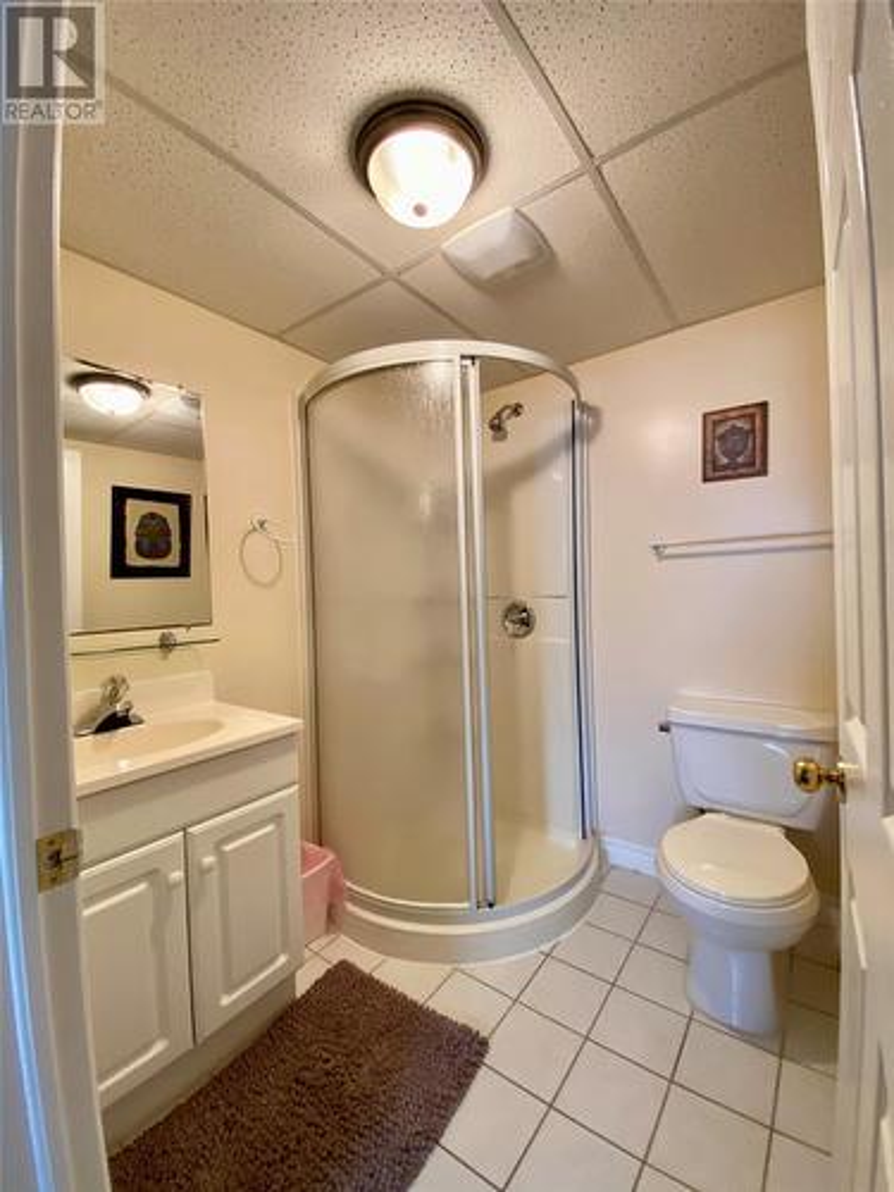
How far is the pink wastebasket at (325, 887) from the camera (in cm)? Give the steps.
Edge pixels: (307, 841), (311, 944)
Real span ≈ 35.9 cm
Span in pixels = sqrt((311 - 307)^2 + (944 - 841)^2) = 103 px
Focal length ≈ 490 px
Distance from the camera = focal length * real span / span in pixels = 490 * 35.9 / 103 = 170.8 cm
